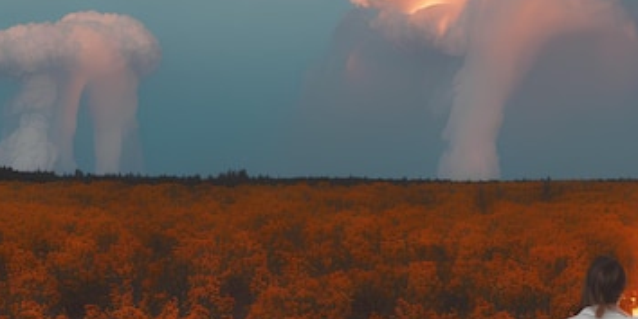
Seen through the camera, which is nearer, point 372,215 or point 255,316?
point 255,316

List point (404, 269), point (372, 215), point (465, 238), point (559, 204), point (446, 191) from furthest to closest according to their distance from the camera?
point (446, 191) > point (559, 204) > point (372, 215) > point (465, 238) > point (404, 269)

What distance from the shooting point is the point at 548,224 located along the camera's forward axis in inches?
869

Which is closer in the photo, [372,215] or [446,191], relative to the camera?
[372,215]

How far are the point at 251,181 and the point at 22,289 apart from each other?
3016 centimetres

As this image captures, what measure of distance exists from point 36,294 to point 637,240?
11158mm

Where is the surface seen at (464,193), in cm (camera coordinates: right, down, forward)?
(486, 115, 3487)

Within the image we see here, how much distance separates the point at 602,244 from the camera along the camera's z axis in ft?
64.2

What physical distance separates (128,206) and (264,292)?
15016 mm

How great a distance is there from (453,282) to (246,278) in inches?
135

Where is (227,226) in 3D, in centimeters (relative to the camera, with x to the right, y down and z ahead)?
(-186, 137, 2131)

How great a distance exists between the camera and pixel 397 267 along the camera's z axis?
52.4ft

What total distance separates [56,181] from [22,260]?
94.6 feet

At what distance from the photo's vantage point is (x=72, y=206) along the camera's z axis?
2879cm

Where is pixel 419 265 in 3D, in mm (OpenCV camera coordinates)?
(1483, 1577, 15413)

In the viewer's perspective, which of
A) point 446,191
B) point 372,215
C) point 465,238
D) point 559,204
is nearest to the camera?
point 465,238

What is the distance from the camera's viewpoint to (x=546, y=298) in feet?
47.9

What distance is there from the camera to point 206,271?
16.5 m

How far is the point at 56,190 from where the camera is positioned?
35.9 metres

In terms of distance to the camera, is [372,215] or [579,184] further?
[579,184]

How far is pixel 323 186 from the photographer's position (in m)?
39.2

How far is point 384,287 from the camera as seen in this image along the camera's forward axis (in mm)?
15066

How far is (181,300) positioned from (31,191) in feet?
68.5
